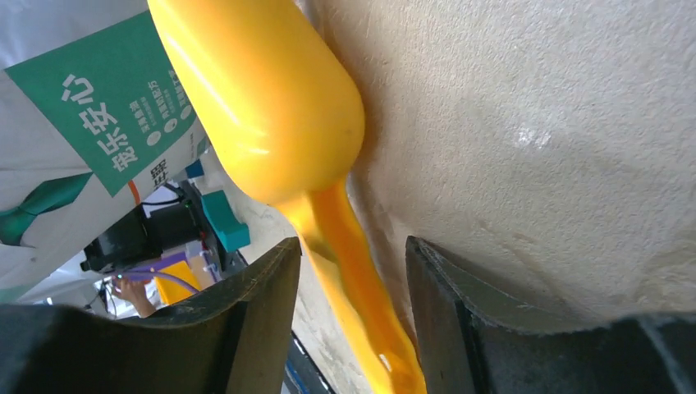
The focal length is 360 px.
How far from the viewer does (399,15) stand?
0.392ft

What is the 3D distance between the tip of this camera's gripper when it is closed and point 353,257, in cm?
0.3

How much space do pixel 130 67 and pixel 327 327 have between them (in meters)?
0.220

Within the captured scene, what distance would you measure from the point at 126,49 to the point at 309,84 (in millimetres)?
168

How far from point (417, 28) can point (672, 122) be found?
0.074 meters

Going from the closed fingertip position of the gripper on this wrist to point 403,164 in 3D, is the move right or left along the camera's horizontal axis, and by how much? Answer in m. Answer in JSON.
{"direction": "right", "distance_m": 0.021}

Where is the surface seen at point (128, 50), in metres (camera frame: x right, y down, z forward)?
(-0.141, -0.095, 0.220)

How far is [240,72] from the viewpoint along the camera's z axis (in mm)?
120

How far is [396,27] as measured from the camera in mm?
122

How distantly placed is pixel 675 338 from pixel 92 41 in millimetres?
273

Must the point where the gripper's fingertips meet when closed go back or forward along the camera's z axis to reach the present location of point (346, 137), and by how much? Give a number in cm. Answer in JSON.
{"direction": "back", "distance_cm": 1.9}

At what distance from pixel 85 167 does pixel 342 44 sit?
207 mm

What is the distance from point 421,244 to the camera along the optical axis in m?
0.136

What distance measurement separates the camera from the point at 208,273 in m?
0.689

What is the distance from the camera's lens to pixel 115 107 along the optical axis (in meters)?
0.229

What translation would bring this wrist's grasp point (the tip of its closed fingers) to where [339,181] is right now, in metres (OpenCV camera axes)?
(-0.004, -0.034, -0.007)

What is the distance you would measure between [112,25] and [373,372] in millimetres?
243

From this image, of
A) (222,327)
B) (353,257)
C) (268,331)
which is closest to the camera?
(222,327)

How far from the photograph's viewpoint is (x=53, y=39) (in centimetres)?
19.4

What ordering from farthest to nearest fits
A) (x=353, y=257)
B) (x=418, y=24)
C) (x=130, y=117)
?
(x=130, y=117)
(x=353, y=257)
(x=418, y=24)

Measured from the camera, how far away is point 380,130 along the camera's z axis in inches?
5.76

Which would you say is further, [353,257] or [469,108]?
[353,257]

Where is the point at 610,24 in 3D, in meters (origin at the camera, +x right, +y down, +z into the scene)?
(0.054, -0.037, 0.074)

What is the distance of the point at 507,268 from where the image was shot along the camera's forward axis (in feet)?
0.377

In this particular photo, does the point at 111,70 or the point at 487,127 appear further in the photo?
the point at 111,70

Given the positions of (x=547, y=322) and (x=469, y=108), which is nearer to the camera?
(x=547, y=322)

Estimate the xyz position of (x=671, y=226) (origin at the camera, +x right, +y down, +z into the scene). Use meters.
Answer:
(0.068, 0.005, 0.076)
